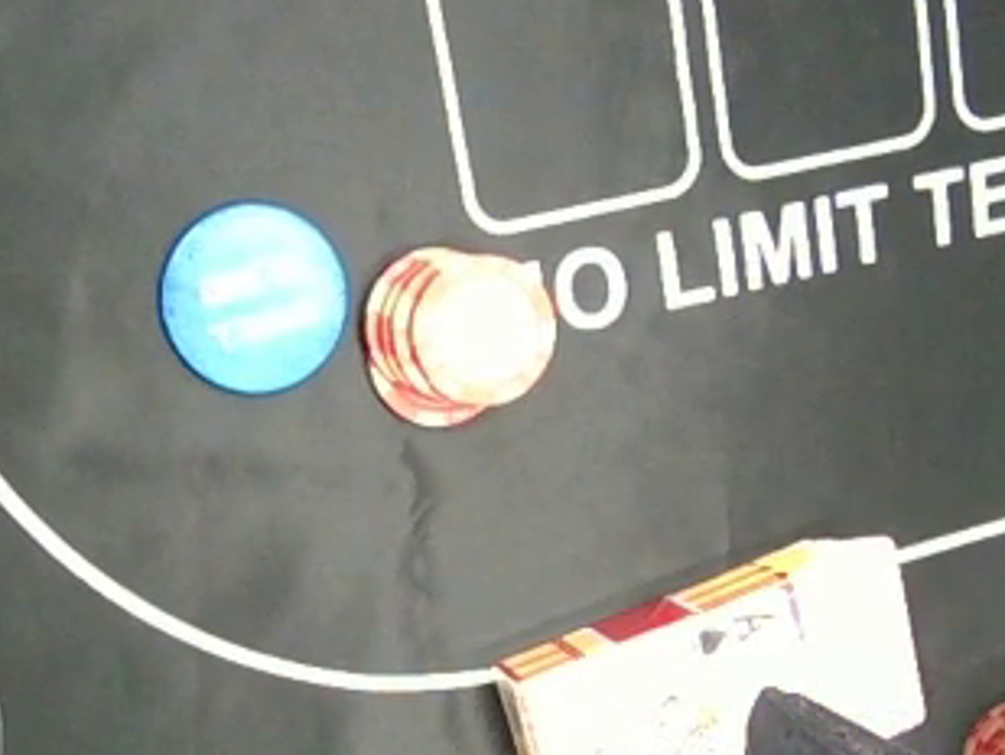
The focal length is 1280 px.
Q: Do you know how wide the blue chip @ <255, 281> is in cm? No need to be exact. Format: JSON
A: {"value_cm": 5}
